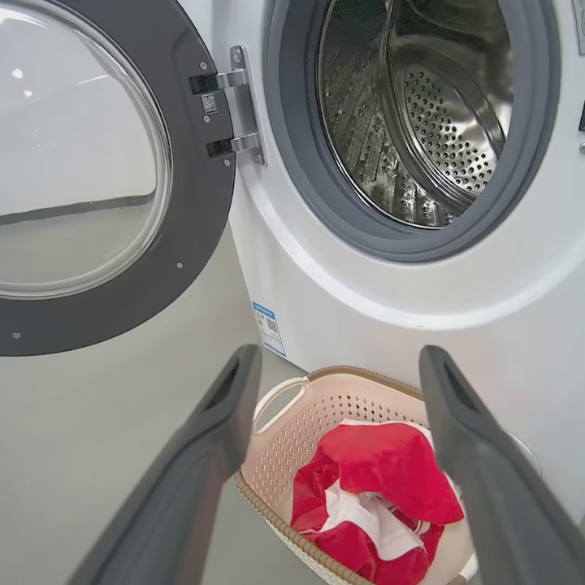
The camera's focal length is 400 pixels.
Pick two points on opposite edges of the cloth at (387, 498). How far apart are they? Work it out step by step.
Real size ≈ 19.3 cm
Endpoints: (316, 451), (441, 534)
Size in pixels = √((441 − 316)² + (534 − 451)²) = 150 px
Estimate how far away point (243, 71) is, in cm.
50.1
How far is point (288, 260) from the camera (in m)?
0.606
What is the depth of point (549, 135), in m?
0.313
